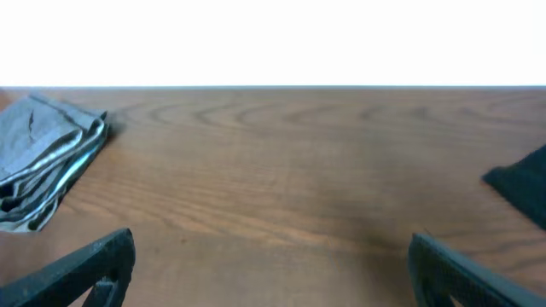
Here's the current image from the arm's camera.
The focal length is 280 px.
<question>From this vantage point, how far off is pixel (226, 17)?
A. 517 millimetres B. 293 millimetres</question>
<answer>A</answer>
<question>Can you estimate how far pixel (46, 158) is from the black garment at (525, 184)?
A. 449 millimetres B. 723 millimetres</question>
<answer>B</answer>
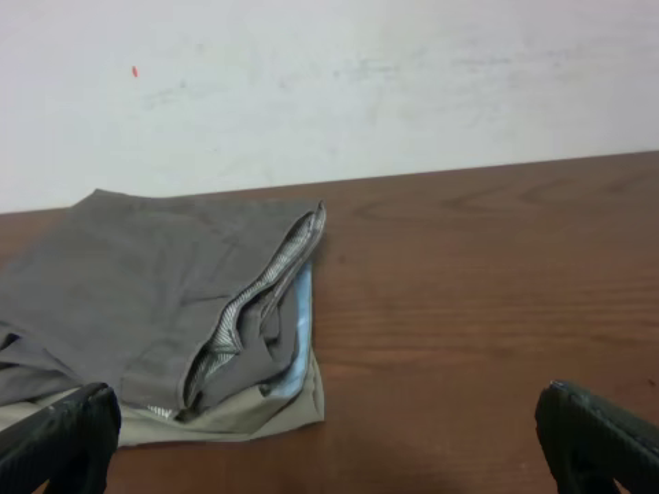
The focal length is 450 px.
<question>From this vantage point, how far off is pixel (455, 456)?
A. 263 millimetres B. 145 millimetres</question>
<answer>A</answer>
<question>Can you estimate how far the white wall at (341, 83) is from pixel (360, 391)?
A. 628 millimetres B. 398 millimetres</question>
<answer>B</answer>
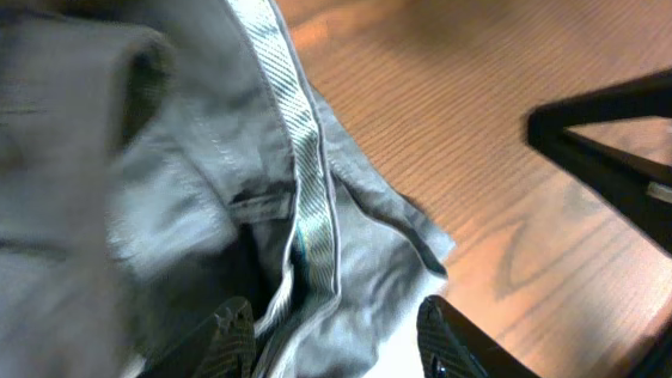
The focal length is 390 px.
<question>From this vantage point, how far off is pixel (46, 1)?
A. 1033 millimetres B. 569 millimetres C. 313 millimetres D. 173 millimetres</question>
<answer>D</answer>
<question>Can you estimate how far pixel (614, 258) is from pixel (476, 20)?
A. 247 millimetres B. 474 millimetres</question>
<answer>A</answer>
